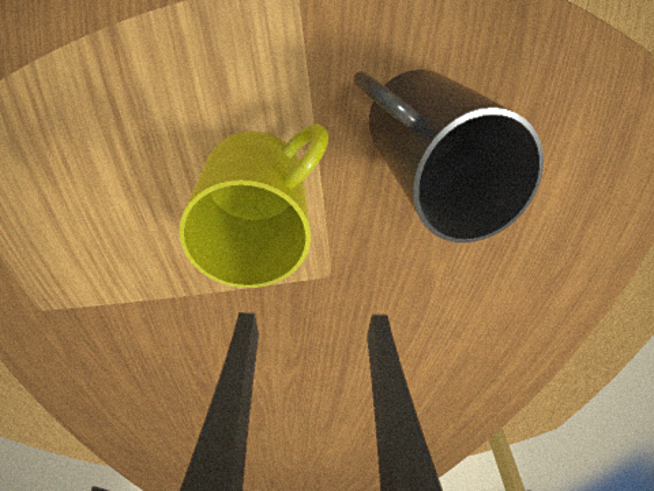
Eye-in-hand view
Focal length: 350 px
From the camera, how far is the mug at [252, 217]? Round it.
30 cm.
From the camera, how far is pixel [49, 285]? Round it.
32 cm.
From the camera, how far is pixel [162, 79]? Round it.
22 cm.
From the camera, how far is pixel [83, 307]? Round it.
35 cm.
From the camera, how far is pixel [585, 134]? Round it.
28 cm.
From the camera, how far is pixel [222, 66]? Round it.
22 cm.
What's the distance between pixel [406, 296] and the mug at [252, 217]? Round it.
20 cm.
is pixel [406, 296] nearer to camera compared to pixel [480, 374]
Yes.
